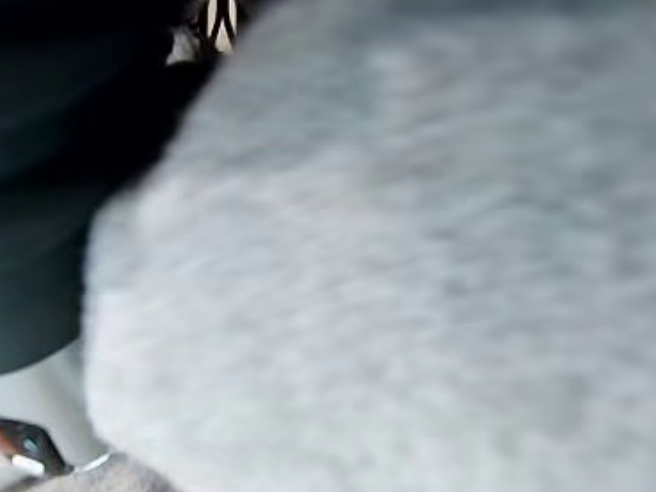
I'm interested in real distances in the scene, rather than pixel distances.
distance from the point at column 592, row 489 to the point at column 285, row 84 = 2.2in
estimated depth of the point at column 262, row 150 = 3.0in
depth to the point at column 52, row 425 = 3.2in
